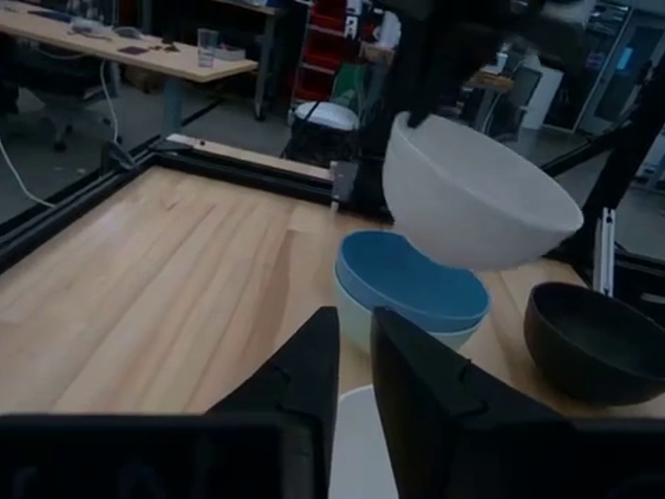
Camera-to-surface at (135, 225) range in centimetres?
~56.9 centimeters
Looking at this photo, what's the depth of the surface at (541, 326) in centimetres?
~44.8 centimeters
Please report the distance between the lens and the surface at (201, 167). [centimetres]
~77.1 centimeters
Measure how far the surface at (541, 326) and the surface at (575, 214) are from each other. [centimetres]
~16.2 centimeters
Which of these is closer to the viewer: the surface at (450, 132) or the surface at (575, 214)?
the surface at (575, 214)
